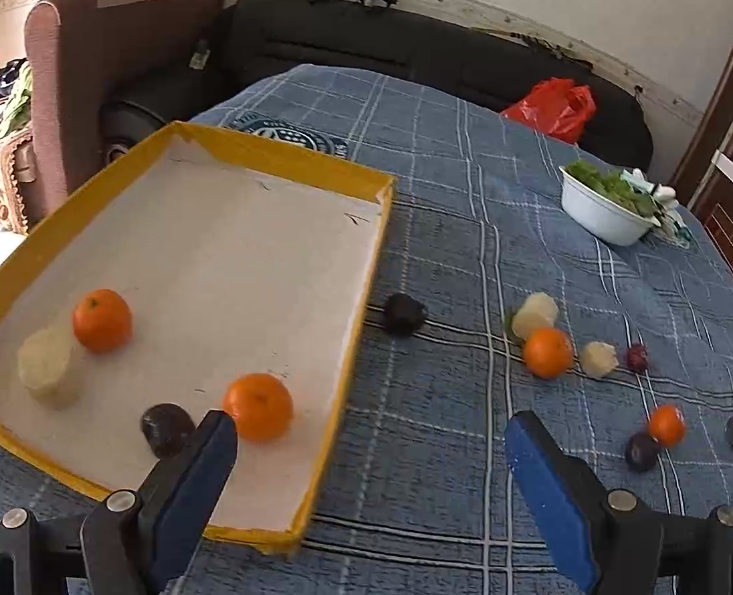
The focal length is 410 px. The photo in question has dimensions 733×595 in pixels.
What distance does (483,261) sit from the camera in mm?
369

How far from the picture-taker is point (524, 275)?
36.5 cm

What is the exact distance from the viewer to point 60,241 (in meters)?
0.240

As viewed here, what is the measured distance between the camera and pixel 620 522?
0.198ft

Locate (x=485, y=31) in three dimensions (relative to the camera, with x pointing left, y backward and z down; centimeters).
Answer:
(-50.0, -142.4, -113.1)

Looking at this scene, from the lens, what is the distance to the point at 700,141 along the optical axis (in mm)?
1234

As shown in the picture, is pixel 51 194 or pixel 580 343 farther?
pixel 51 194

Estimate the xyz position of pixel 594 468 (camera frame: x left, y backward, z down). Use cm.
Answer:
(-15.5, -23.0, 11.6)

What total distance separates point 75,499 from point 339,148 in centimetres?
43.6

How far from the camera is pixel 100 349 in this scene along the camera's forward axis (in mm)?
204

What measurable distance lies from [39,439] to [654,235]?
29.66 inches

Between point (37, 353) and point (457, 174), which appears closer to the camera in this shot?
point (37, 353)

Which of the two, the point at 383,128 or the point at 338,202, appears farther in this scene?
the point at 383,128

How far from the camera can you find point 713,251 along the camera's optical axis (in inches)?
21.70

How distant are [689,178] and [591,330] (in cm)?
165.6

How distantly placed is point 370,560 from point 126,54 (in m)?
1.562

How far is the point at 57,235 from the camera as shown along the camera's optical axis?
23.6cm
